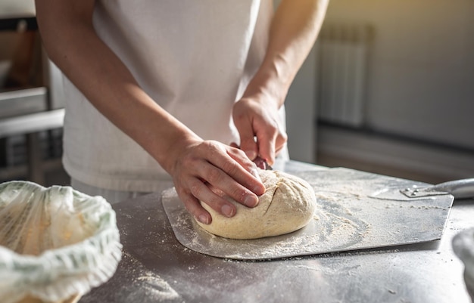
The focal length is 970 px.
Check the photo: how much farther is the point at column 347, row 18 than the round dough seen at column 269, row 210? Measure in m. -> 2.72m
Is the point at column 103, row 139 more remote from the camera than the white radiator? (yes/no) -> no
What depth does the camera see the point at column 441, row 100 at? Measure in m. -> 4.41m
